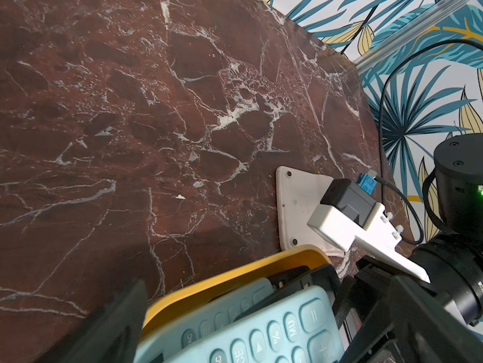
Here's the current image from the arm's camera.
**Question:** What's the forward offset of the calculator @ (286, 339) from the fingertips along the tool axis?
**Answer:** Roughly 1.6 in.

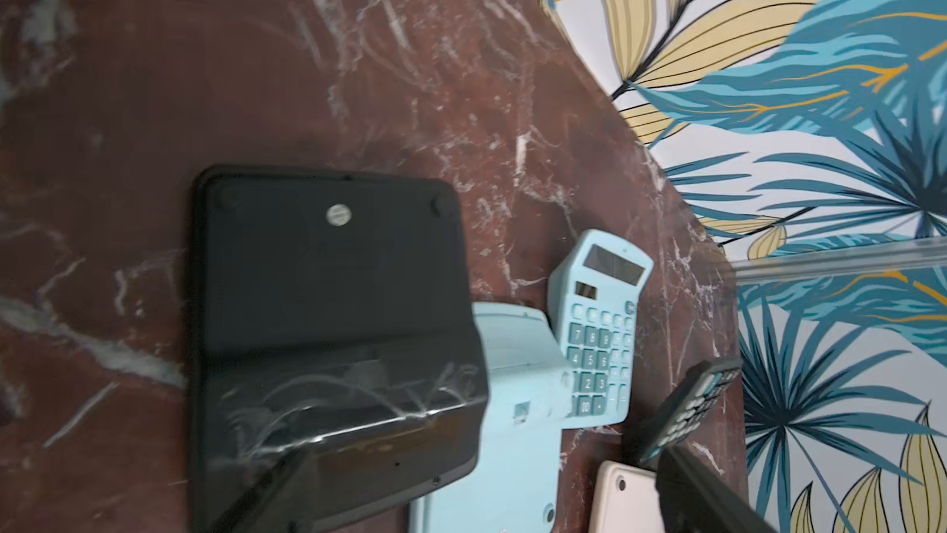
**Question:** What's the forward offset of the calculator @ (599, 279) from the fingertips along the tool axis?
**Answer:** Roughly 8.9 in.

